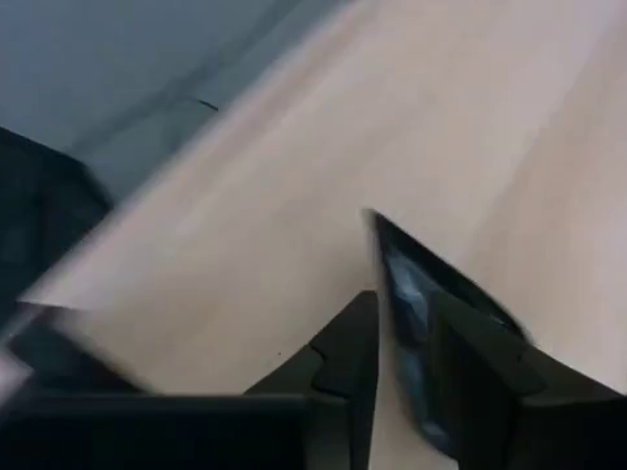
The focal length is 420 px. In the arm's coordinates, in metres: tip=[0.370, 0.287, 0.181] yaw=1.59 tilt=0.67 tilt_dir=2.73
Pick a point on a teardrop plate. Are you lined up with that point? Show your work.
Teardrop plate: at (406, 325)
Spot straight below the gripper: (383, 317)
Error right in the picture ~ 0.007 m
Error up in the picture ~ -0.003 m
Picture right, in the arm's axes = (cos(yaw), sin(yaw)) = (cos(1.59), sin(1.59)) = (-0.019, 1.000)
Picture up, in the arm's axes = (-sin(yaw), cos(yaw)) = (-1.000, -0.019)
Move = error right * picture right + error up * picture up = 0.007 * (-0.019, 1.000) + (-0.003) * (-1.000, -0.019) = (0.003, 0.007) m
New position = tip + move = (0.370, 0.287) + (0.003, 0.007) = (0.373, 0.294) m
Distance to move = sqrt(0.003**2 + 0.007**2) = 0.008 m
Lined up (within 0.02 m)? 0.008 < 0.02, so yes
